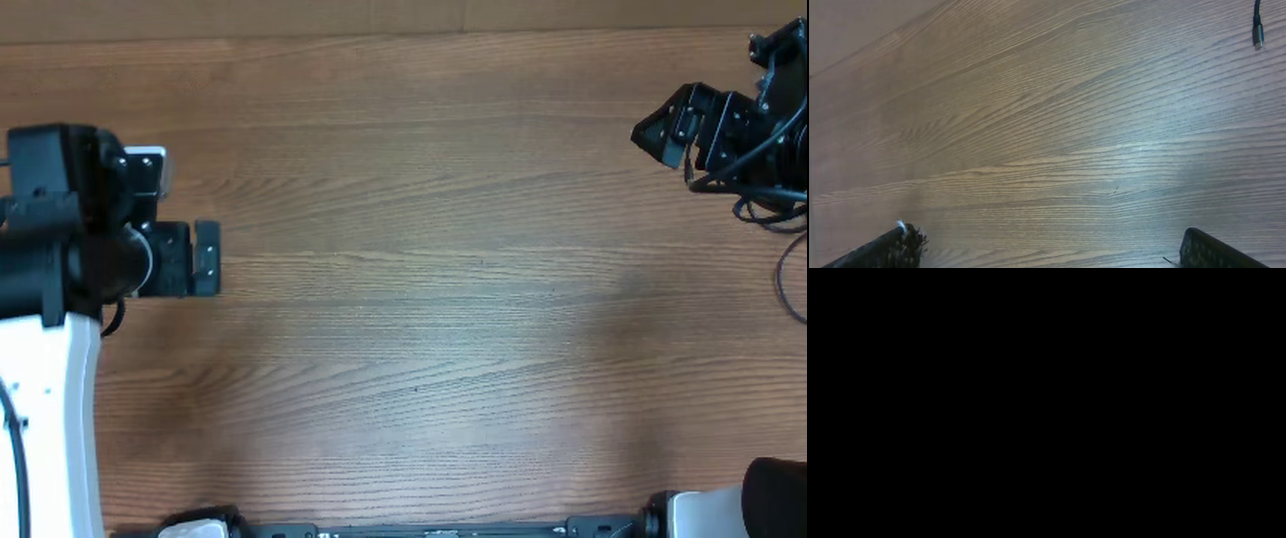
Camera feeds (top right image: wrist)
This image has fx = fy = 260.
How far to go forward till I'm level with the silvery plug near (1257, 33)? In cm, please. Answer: ~29.1 centimeters
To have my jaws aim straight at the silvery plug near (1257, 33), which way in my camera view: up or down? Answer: up
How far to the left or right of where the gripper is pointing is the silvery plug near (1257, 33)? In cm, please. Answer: 25.7 centimeters right
